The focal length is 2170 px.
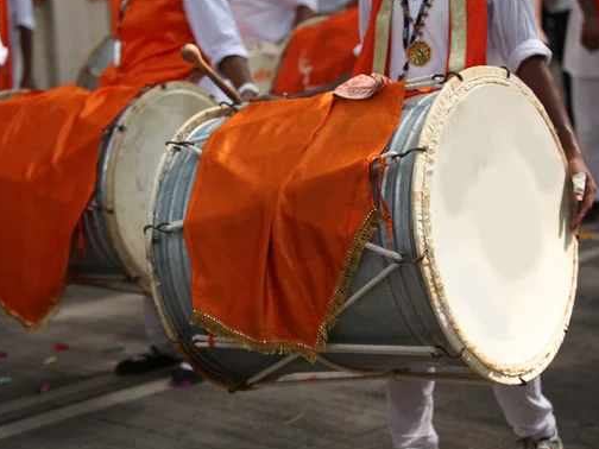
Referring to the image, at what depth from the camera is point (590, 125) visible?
1379 cm

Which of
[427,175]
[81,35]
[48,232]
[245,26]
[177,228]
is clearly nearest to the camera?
[427,175]

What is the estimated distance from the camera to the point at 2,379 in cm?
829

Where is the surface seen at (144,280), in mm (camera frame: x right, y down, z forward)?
(-535, 195, 7463)

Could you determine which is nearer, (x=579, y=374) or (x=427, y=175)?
(x=427, y=175)

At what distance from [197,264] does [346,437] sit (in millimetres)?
1645

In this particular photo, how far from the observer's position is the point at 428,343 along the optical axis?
4.74 m

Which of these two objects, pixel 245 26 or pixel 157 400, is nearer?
pixel 157 400

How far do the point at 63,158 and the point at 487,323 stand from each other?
2.82m

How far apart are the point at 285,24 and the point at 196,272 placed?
6.50 metres

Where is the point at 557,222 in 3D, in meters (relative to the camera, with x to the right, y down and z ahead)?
(0.66, 0.00, 5.50)

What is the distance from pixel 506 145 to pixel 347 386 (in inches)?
108

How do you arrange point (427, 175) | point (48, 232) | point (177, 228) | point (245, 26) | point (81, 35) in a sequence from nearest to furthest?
point (427, 175) → point (177, 228) → point (48, 232) → point (245, 26) → point (81, 35)

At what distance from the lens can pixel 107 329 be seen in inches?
385

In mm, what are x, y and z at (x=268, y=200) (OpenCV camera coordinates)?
(-72, -55, 4926)

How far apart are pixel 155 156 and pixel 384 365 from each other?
2806 millimetres

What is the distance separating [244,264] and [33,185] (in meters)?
2.50

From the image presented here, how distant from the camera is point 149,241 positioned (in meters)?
5.60

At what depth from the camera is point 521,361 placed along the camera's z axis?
501 cm

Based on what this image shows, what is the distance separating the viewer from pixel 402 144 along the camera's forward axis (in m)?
4.70

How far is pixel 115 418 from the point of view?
288 inches

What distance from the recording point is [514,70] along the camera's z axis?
19.0 ft

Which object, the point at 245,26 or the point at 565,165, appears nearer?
the point at 565,165
